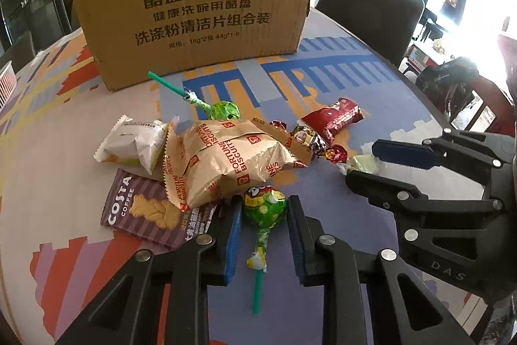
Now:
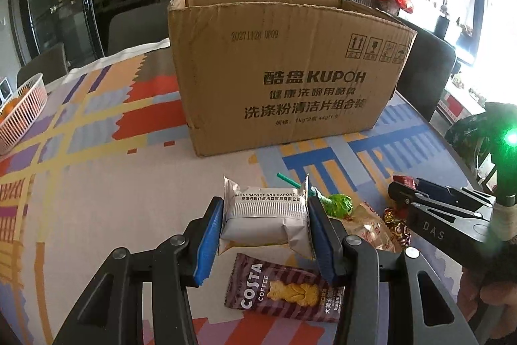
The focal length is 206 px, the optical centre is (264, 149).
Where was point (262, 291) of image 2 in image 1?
[126, 205]
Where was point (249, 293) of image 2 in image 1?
[115, 208]
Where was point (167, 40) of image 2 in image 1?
hidden
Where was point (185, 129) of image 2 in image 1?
hidden
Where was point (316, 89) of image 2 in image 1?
[201, 5]
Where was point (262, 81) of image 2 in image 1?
[143, 6]
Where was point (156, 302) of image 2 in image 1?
on the gripper
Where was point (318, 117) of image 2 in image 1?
[215, 36]
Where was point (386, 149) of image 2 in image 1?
[312, 71]
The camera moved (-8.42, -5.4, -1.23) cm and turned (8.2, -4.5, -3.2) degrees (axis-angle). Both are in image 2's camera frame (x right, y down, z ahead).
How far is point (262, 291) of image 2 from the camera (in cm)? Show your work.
In image 1: (126, 205)
Lens distortion: too large to triangulate
Depth by eye: about 12.4 cm
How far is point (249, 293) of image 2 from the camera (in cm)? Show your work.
In image 1: (115, 208)
Lens distortion: too large to triangulate
Depth by eye: about 12.3 cm
